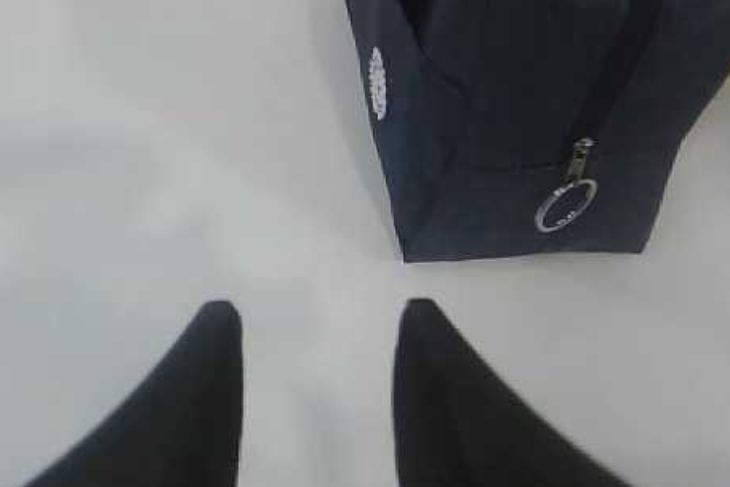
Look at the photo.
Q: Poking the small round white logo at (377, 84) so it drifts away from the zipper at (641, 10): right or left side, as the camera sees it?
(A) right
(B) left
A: A
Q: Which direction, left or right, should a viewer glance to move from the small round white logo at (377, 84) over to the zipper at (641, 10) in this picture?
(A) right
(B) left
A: A
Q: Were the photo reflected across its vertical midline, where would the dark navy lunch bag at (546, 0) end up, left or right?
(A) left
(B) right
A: A
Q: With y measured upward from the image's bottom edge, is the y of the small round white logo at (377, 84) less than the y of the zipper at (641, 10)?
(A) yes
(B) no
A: A
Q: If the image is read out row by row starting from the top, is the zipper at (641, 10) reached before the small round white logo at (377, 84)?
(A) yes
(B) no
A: A
